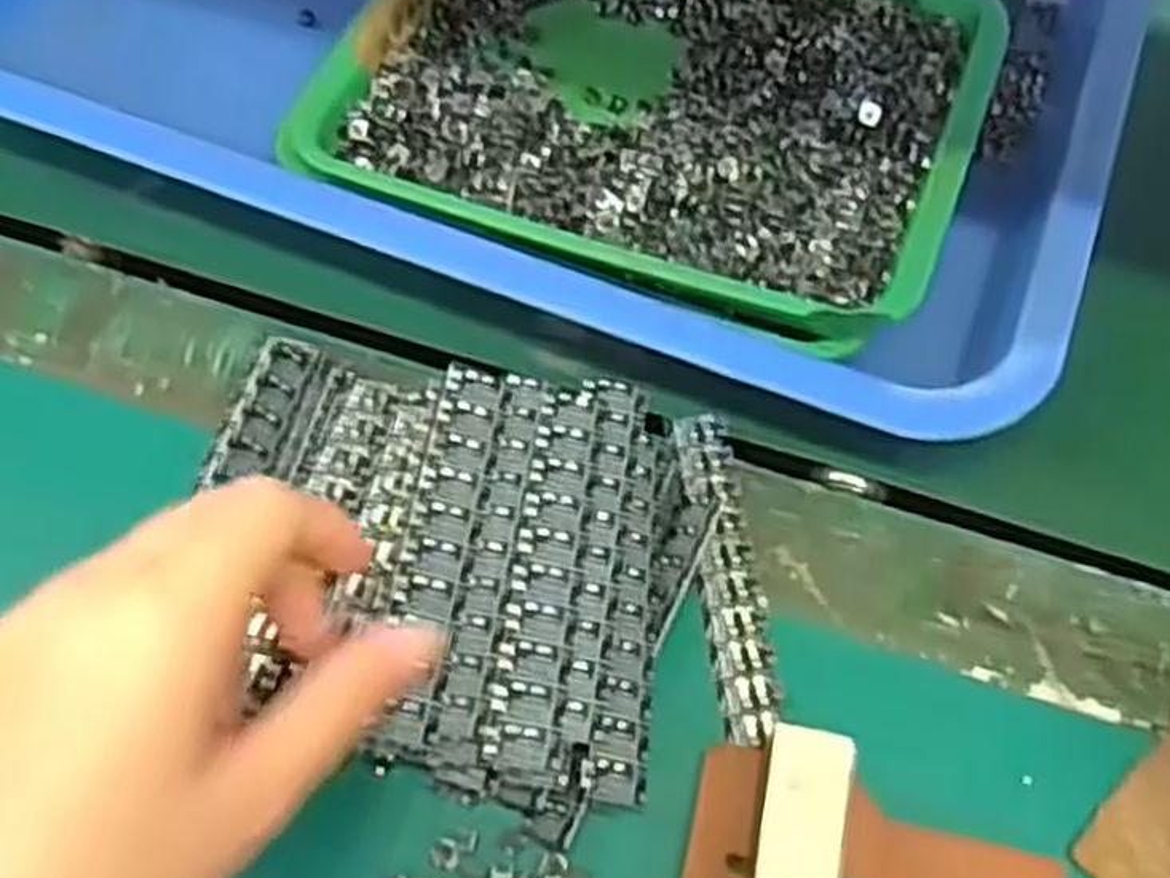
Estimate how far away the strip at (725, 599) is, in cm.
36.4
